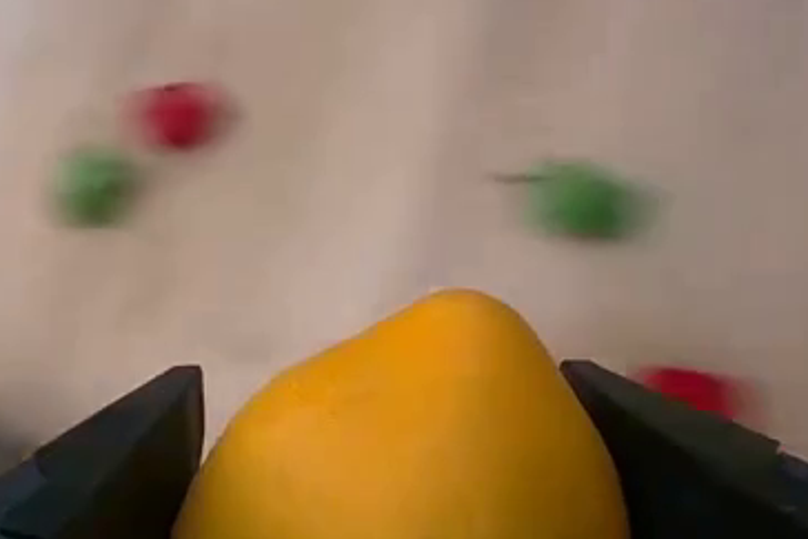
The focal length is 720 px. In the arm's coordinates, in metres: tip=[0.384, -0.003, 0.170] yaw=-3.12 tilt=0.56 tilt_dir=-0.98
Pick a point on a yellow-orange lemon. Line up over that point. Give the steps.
Yellow-orange lemon: at (407, 489)
Where the gripper would land: (378, 411)
Offset right in the picture ≈ 0.012 m
Offset up in the picture ≈ -0.006 m
Picture right, in the arm's axes = (cos(yaw), sin(yaw)) = (cos(-3.12), sin(-3.12)) = (-1.000, -0.022)
Picture up, in the arm's axes = (-sin(yaw), cos(yaw)) = (0.022, -1.000)
Move = offset right × picture right + offset up × picture up = 0.012 × (-1.000, -0.022) + (-0.006) × (0.022, -1.000) = (-0.012, 0.006) m
Target = tip + move = (0.384, -0.003) + (-0.012, 0.006) = (0.372, 0.003) m
Distance to move = √((-0.012)² + 0.006²) = 0.013 m
Already lined up (within 0.02 m)? 0.013 < 0.02, so yes
